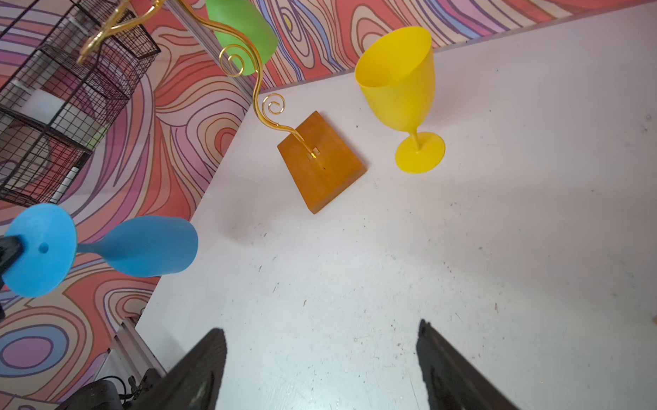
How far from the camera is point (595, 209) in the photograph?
0.26 metres

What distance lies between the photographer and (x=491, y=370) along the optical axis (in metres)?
0.24

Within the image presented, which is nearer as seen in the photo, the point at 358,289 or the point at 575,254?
the point at 575,254

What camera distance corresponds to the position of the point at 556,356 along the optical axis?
0.23m

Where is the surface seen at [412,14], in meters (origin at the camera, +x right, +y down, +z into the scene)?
(0.161, -0.346, 0.468)

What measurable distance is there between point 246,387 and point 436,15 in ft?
2.25

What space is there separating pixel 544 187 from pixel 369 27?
1.437 ft

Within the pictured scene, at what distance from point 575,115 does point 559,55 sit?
0.11m

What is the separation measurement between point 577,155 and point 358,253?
11.21 inches

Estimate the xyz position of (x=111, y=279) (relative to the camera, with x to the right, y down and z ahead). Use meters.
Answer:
(-0.541, 0.174, 0.562)

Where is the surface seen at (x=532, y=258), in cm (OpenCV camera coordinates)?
(22.0, 5.5, 26.8)

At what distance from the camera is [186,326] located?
471mm

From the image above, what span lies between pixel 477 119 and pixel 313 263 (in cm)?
33.0

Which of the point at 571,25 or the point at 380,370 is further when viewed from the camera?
the point at 571,25

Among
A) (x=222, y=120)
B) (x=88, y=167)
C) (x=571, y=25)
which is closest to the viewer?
(x=571, y=25)

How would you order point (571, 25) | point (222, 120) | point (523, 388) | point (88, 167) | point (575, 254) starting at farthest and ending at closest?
point (222, 120) → point (88, 167) → point (571, 25) → point (575, 254) → point (523, 388)

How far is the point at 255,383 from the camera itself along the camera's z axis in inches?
13.81

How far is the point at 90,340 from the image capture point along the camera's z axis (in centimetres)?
53.7

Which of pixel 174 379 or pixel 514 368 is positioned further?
pixel 514 368

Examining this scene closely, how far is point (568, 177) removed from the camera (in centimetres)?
28.5

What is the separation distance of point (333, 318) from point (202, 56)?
754 mm

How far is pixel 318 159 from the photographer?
0.47m

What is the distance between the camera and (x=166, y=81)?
612mm
